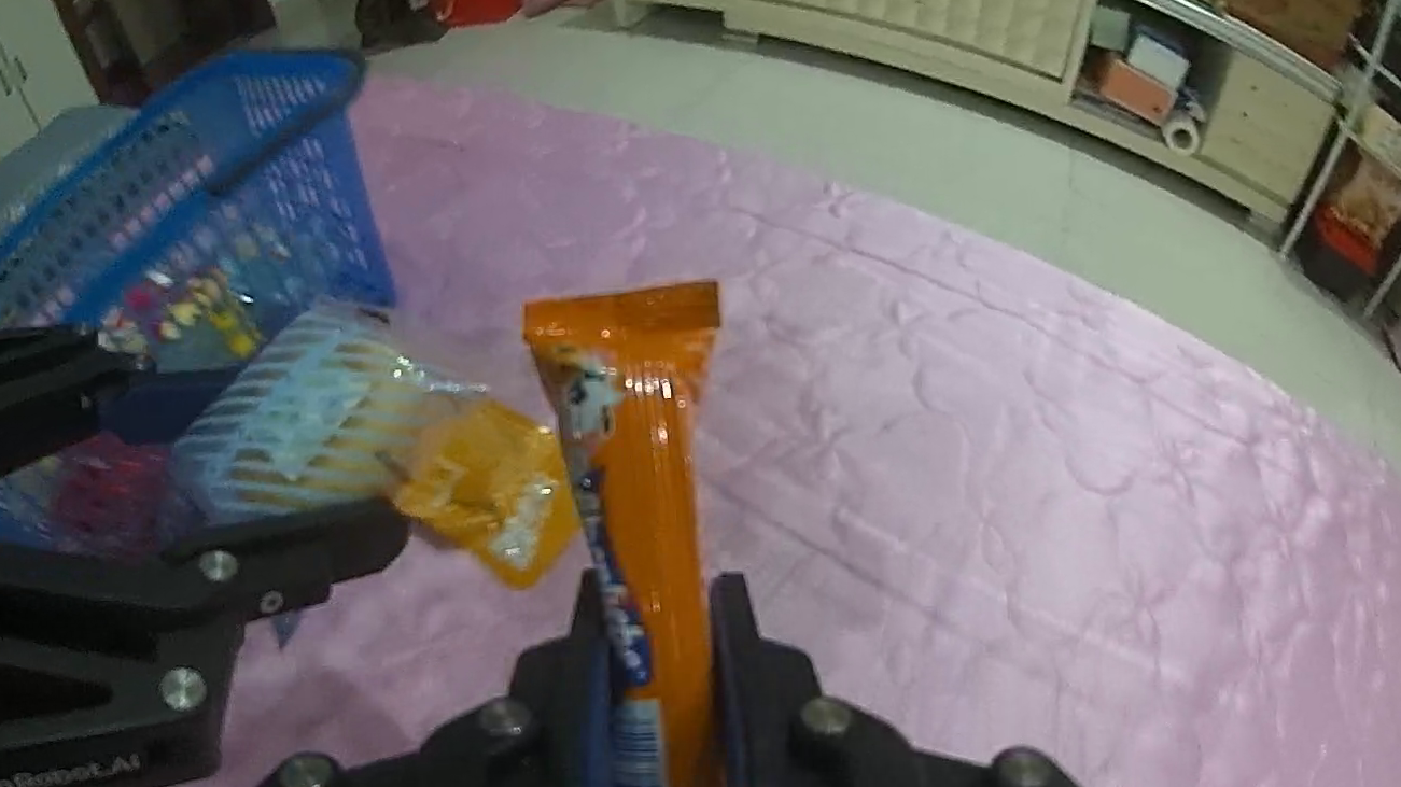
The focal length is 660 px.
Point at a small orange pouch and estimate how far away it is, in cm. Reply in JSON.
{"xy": [498, 488], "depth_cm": 22.1}
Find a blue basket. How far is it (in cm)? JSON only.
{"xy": [228, 197], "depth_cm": 16.4}
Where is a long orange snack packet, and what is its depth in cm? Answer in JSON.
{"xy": [648, 466], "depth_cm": 9.5}
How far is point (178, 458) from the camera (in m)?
0.107
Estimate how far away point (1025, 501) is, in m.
0.217
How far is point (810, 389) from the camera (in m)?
0.254
